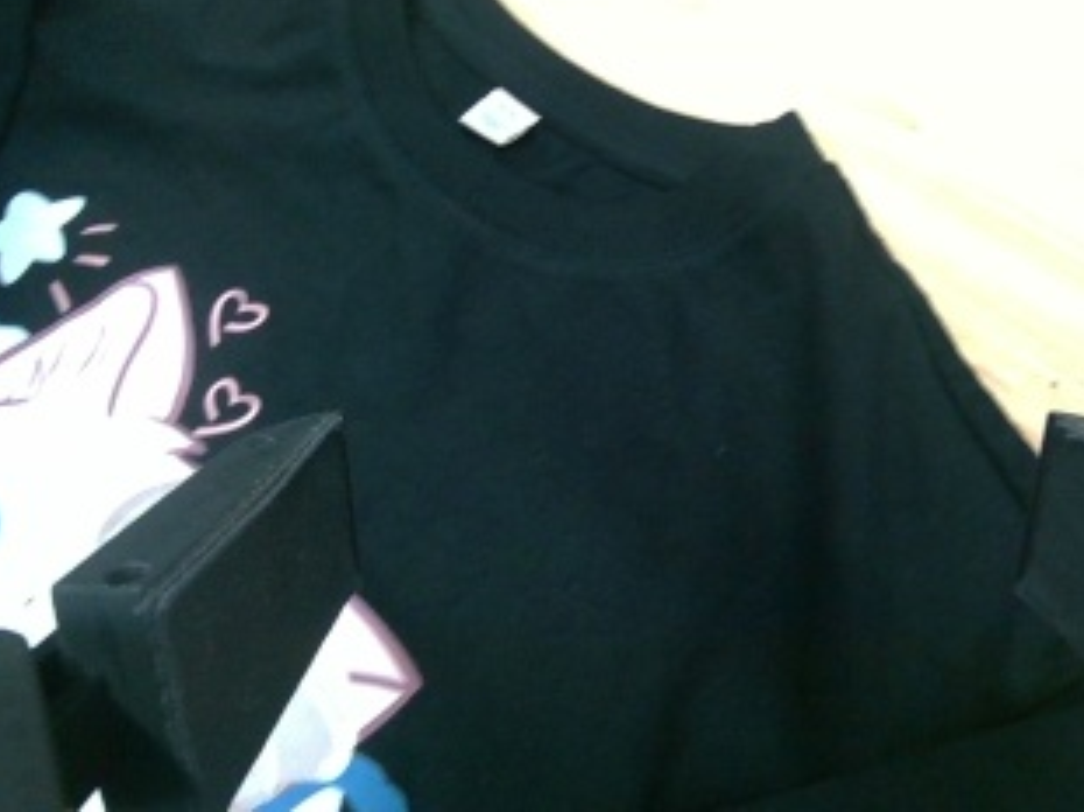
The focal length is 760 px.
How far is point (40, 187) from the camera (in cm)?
20.2
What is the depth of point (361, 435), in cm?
17.1
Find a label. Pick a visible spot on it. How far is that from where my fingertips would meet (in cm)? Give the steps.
Where the fingertips would meet: pixel (681, 435), depth ≈ 11.2 cm
Label: pixel (501, 117), depth ≈ 20.4 cm
Forward = object depth − fingertip depth = 20.4 − 11.2 = 9.2 cm
Right of the fingertips ≈ -4.1 cm
Down from the fingertips ≈ -8.0 cm
Total distance = √(forward² + right² + down²) = √(9.2² + (-4.1)² + (-8.0)²) = 12.9 cm
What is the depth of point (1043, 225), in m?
0.188
